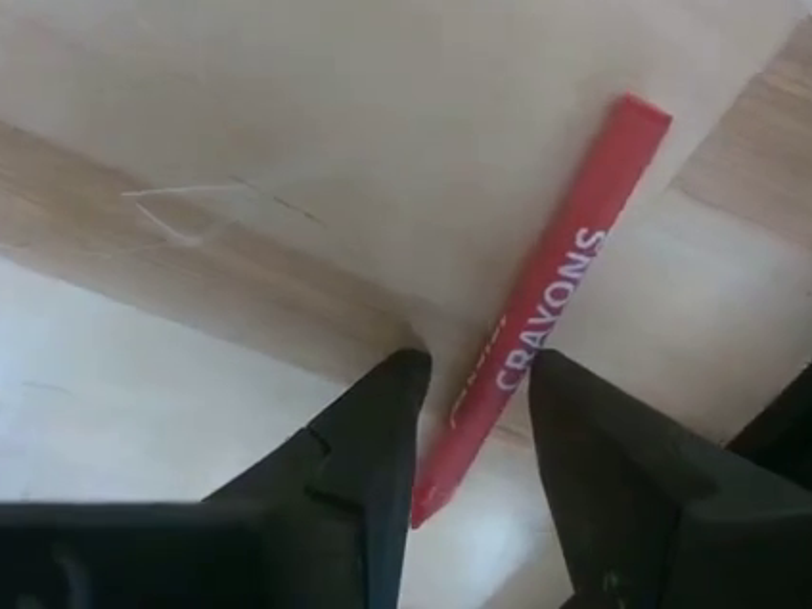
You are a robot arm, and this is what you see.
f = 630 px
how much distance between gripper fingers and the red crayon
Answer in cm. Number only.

2.1

